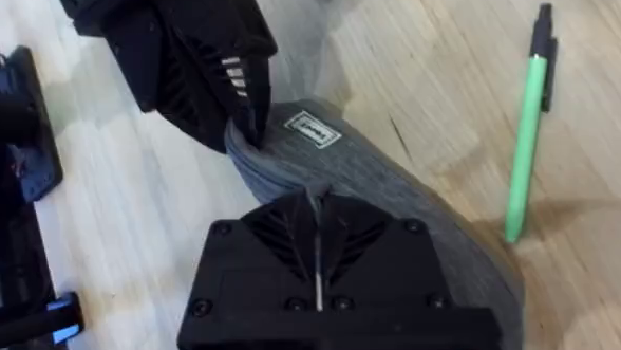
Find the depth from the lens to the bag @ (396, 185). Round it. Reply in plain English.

Close to 23 cm.

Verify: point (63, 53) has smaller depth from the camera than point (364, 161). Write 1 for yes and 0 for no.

0

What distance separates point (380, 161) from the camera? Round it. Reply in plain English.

It's 25 cm away.

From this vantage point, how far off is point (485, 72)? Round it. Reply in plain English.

Maybe 25 cm.

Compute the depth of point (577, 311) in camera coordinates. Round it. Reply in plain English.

Maybe 23 cm.

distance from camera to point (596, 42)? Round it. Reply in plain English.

It's about 23 cm away.

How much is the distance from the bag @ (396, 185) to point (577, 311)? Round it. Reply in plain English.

Just about 13 cm.

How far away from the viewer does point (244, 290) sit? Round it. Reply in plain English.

Point (244, 290) sits about 12 cm away.

